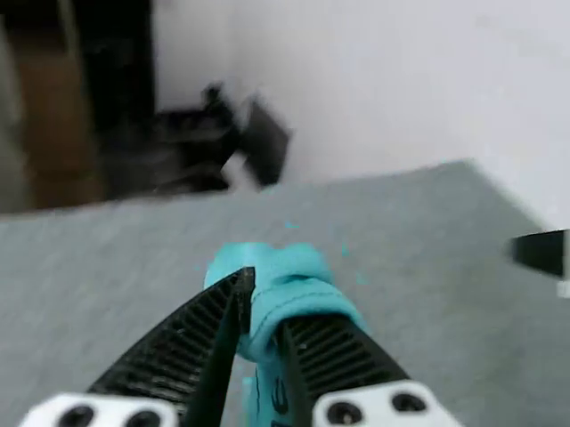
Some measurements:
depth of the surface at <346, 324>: 10.2 centimetres
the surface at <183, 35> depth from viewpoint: 143.8 centimetres
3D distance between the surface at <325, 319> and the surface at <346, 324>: 0.6 centimetres
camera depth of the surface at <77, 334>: 40.2 centimetres
